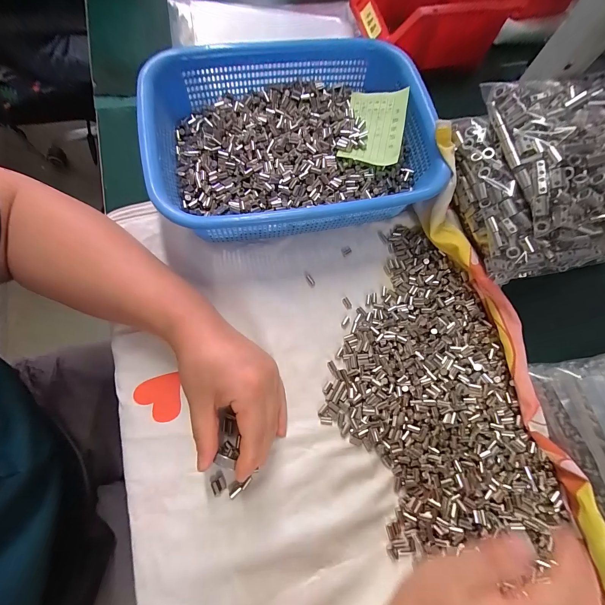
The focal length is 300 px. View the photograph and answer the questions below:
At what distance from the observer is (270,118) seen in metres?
0.329

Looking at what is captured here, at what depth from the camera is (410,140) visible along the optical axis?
1.094 ft

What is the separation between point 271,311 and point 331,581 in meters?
0.236

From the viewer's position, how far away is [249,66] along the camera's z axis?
1.053 feet

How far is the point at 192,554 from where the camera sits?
0.794ft

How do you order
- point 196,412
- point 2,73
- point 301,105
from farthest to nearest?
point 2,73 → point 301,105 → point 196,412

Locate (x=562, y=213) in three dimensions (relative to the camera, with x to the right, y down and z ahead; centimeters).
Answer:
(19.7, -6.8, 22.5)

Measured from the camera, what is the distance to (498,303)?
0.928 feet

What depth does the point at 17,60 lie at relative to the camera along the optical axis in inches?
29.30

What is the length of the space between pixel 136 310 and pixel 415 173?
31.3cm

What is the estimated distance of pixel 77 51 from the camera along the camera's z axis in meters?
0.636

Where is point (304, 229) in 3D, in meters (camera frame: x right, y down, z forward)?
(0.002, -0.077, 0.312)

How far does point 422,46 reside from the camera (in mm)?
380

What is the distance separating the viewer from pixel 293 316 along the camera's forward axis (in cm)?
30.6

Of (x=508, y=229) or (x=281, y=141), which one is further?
(x=281, y=141)

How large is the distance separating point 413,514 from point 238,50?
1.587ft

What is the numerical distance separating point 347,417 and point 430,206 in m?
0.226

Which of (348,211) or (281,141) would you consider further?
(281,141)

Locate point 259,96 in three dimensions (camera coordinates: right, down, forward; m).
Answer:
(-0.050, -0.236, 0.341)

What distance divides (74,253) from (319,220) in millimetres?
215

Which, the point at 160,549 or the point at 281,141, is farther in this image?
the point at 281,141

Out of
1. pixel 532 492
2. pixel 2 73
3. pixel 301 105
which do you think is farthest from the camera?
pixel 2 73

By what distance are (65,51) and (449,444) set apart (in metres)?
1.023
